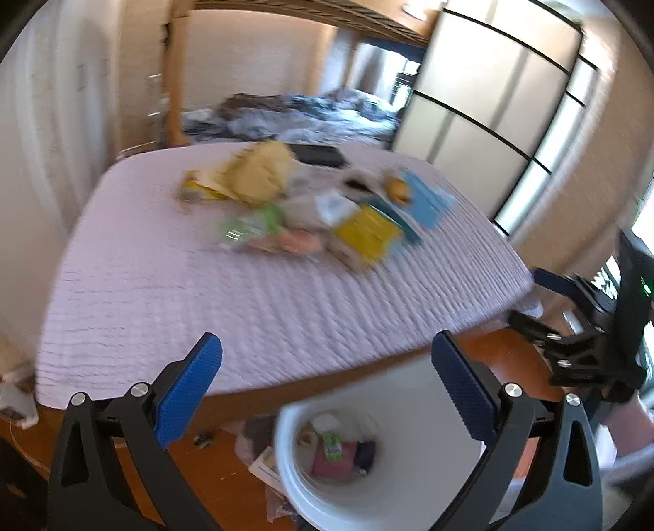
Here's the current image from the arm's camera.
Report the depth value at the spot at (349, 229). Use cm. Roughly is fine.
25cm

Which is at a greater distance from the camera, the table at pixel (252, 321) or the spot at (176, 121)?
the spot at (176, 121)

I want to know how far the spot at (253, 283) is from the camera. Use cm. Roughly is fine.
21cm

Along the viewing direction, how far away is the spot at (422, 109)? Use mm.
1054mm

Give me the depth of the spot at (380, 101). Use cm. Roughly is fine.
205cm

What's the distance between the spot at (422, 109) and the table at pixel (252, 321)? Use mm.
1319mm

